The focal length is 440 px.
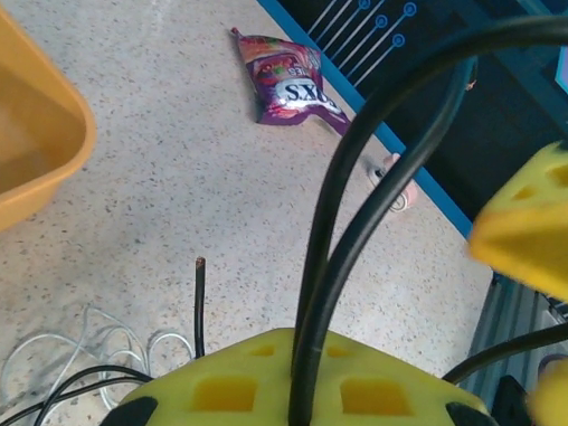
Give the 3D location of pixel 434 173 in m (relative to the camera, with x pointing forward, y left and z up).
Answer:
(0.652, -0.228, 0.059)

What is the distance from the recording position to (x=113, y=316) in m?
0.282

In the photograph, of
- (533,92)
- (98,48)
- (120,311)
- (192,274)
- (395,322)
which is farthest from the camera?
(533,92)

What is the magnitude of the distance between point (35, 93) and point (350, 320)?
30.5cm

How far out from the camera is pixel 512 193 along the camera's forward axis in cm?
11.2

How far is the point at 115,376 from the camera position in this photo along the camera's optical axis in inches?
10.45

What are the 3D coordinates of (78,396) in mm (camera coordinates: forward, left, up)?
(249, 115, -103)

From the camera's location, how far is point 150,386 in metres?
0.069

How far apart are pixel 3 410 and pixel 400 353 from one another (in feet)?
1.023

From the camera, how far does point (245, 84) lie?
0.491 metres

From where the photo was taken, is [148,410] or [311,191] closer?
[148,410]

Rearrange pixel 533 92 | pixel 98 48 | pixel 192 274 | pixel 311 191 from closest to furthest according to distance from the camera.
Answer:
1. pixel 192 274
2. pixel 98 48
3. pixel 311 191
4. pixel 533 92

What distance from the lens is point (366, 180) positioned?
1.736ft

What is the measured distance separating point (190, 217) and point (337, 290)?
1.002ft

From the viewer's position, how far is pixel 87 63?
377 mm

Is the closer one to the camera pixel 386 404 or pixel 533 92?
pixel 386 404

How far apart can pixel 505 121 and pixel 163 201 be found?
18.28 inches

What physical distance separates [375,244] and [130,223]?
262mm

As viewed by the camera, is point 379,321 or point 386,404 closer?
point 386,404

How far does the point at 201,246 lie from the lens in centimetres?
34.7

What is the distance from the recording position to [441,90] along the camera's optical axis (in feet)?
1.957

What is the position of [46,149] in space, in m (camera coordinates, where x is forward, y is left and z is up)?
(0.296, 0.162, 0.043)

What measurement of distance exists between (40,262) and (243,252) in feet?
0.492
